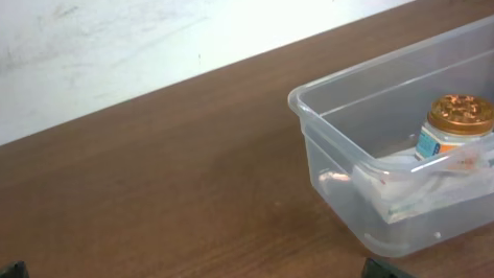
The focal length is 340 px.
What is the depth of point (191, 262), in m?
0.30
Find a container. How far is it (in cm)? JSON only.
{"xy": [360, 108], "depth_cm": 31.4}
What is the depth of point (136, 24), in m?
0.56
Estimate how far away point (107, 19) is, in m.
0.54
